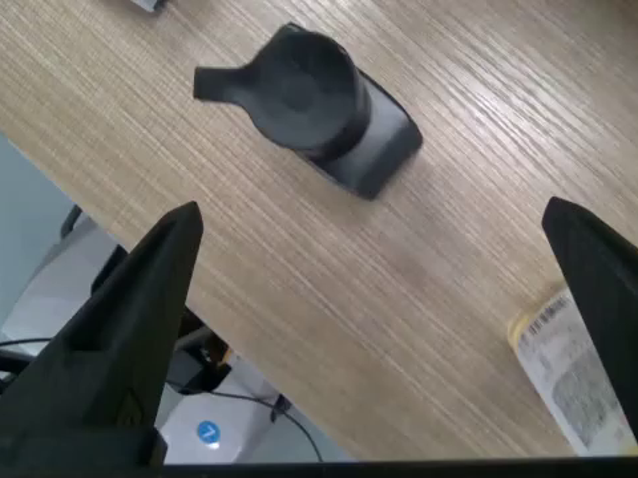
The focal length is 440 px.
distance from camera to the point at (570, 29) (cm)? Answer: Roughly 21.9 centimeters.
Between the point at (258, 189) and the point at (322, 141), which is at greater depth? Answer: The point at (258, 189) is more distant.
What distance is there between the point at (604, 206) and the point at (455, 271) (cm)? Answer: That's roughly 8.5 centimeters.
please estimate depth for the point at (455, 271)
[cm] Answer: It's roughly 24.3 centimeters from the lens.
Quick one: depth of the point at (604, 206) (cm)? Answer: Roughly 22.4 centimeters from the viewpoint.
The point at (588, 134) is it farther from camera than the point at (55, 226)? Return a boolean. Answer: False
